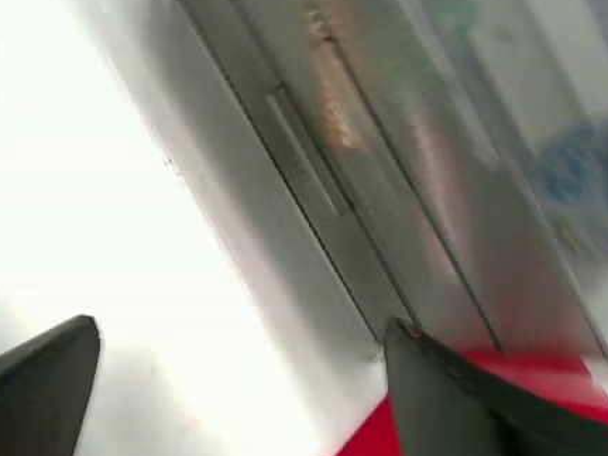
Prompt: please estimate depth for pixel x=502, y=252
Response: ~20.5 centimeters

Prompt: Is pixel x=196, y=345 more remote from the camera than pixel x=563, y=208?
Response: yep

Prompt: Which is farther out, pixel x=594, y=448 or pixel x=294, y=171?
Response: pixel x=294, y=171

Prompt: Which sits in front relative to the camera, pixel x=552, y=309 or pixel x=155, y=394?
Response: pixel x=552, y=309

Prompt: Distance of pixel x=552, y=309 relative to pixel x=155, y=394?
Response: ~18.9 centimeters

